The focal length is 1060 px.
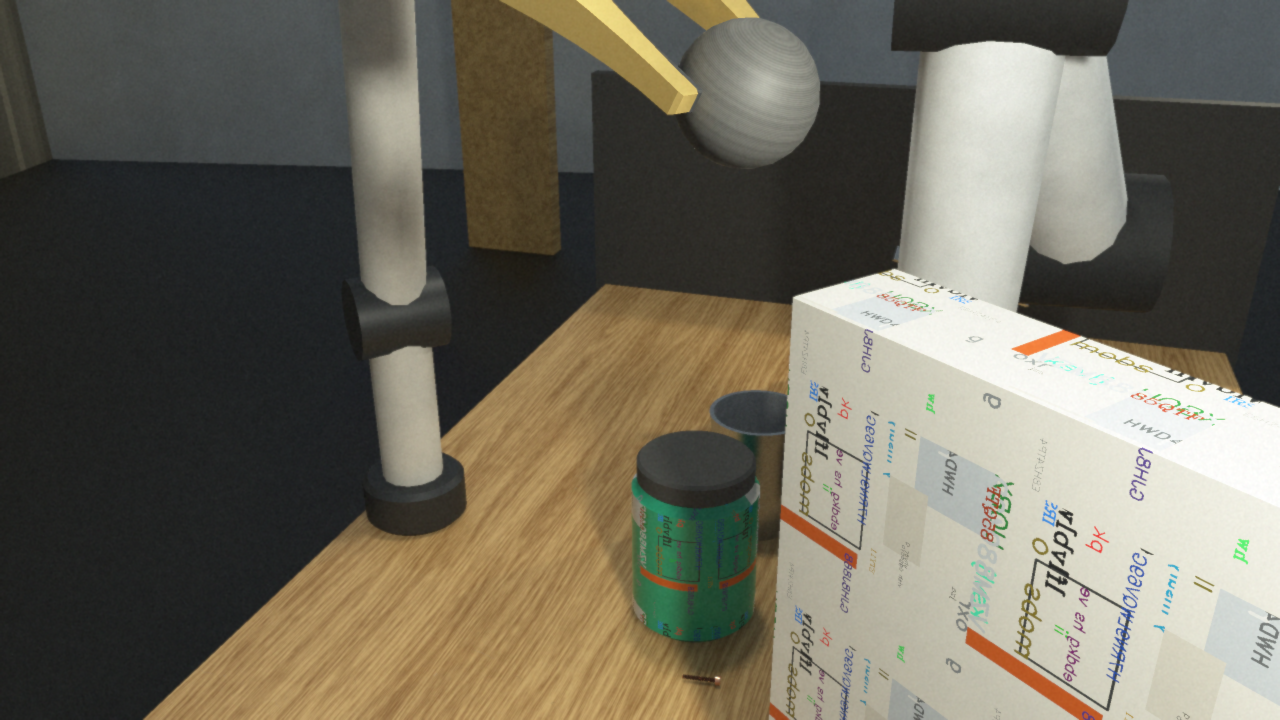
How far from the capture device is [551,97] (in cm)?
309.9

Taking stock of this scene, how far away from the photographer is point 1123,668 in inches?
12.43

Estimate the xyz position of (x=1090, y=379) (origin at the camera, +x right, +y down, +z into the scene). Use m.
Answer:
(0.141, 0.006, 0.332)

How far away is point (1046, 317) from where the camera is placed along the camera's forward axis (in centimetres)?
110.4

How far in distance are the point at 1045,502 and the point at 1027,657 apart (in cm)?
5.8

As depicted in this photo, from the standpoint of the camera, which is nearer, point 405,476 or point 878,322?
point 878,322

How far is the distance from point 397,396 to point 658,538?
0.224 meters

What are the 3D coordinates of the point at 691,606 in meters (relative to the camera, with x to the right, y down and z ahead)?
(0.031, 0.150, 0.643)

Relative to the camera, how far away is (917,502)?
37.2cm

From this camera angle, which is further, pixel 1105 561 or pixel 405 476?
pixel 405 476

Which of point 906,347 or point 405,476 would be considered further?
point 405,476

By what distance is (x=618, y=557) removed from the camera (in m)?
0.745

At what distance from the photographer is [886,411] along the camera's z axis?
0.374 meters

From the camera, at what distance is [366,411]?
230.8 cm

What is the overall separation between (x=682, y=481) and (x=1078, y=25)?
0.315 metres

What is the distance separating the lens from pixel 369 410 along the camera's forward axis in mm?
2313

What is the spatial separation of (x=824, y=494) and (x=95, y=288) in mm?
3089
